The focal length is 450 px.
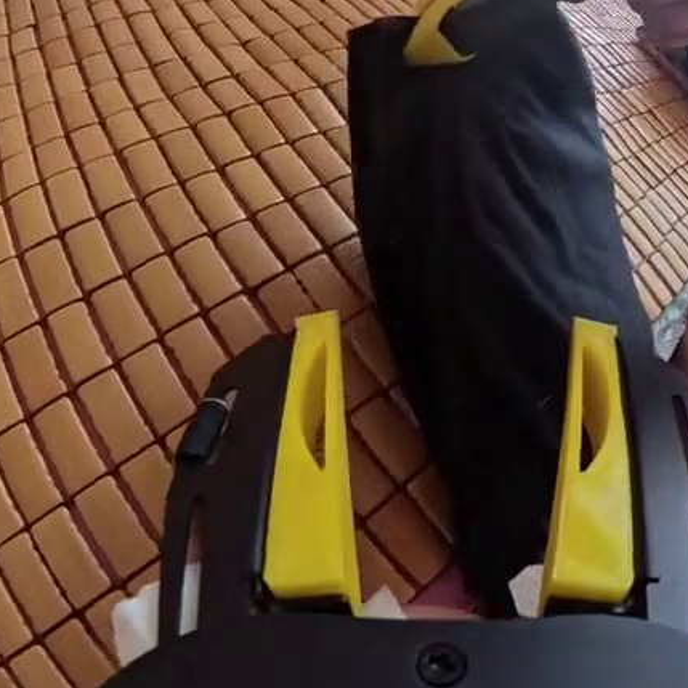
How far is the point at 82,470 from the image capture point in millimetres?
192

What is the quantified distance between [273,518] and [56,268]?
0.730 feet

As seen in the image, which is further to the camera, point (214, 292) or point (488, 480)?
point (214, 292)

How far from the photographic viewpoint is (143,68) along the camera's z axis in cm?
29.8

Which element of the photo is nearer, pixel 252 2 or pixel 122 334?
pixel 122 334

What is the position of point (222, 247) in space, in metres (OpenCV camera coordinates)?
(-0.070, -0.052, 0.251)

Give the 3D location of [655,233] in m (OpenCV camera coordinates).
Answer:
(0.282, -0.102, 0.337)

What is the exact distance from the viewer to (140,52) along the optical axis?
12.03 inches

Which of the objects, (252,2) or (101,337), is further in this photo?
(252,2)

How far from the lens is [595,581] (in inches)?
2.19

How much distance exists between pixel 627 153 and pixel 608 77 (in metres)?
0.162

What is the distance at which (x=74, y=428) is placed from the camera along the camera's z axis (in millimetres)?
199

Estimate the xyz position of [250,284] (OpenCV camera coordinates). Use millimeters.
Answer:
(-51, -31, 244)

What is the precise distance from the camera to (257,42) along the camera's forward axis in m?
0.330

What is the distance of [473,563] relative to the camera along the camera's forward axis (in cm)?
19.3

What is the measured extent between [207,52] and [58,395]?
0.278m

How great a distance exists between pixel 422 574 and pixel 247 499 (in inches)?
6.01

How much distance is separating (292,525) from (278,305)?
0.584 ft

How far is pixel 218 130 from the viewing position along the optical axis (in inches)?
11.16

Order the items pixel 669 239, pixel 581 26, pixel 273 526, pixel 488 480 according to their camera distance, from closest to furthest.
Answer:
pixel 273 526, pixel 488 480, pixel 669 239, pixel 581 26

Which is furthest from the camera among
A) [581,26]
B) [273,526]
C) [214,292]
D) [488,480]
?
[581,26]

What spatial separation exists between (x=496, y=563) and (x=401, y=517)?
50 mm

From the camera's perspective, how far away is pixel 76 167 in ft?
0.837
